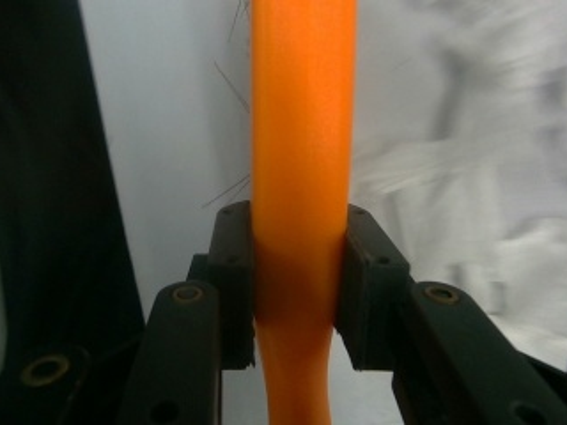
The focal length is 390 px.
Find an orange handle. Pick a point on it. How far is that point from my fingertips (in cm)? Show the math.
Where the fingertips would meet: at (286, 234), depth ≈ 11.2 cm
Orange handle: at (302, 29), depth ≈ 7.5 cm
Ahead = object depth - fingertip depth = 7.5 - 11.2 = -3.7 cm
Right of the fingertips ≈ 0.0 cm
Down from the fingertips ≈ -4.3 cm
Straight-line distance = √(ahead² + right² + down²) = √((-3.7)² + 0.0² + (-4.3)²) = 5.7 cm
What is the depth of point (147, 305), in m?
0.185
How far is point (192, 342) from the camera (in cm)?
5.9
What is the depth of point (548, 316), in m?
0.160
